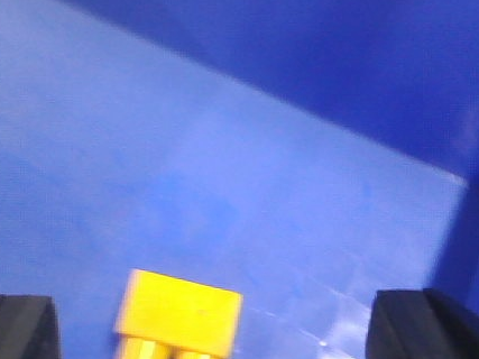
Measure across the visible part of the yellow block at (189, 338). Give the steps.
Real span: about 6.6 cm
Edges: (116, 321), (231, 348)
Span in the image = sqrt((231 - 116)^2 + (348 - 321)^2) = 118 px
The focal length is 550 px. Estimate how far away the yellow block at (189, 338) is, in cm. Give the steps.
Depth = focal length * real span / span in the image = 550 * 6.6 / 118 = 30.8 cm
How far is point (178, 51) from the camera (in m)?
0.447
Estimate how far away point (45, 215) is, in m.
0.379
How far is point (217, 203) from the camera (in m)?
0.388
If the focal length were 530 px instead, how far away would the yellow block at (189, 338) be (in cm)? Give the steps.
Depth = focal length * real span / span in the image = 530 * 6.6 / 118 = 29.6 cm
